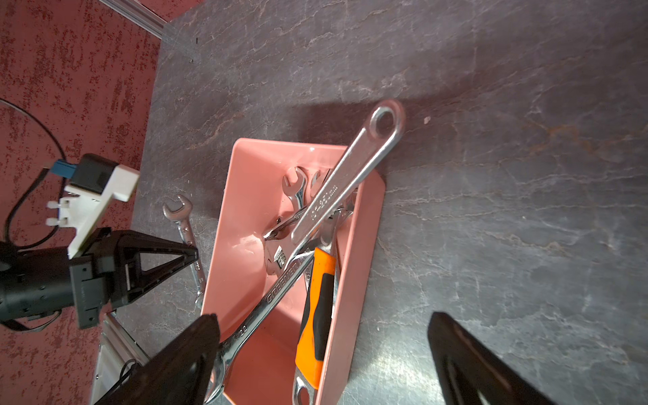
Seen from the gripper's frame, the fingertips reach the long polished silver steel wrench located at (x=344, y=188) by moving 2 centimetres right, 2 centimetres up and 10 centimetres forward.
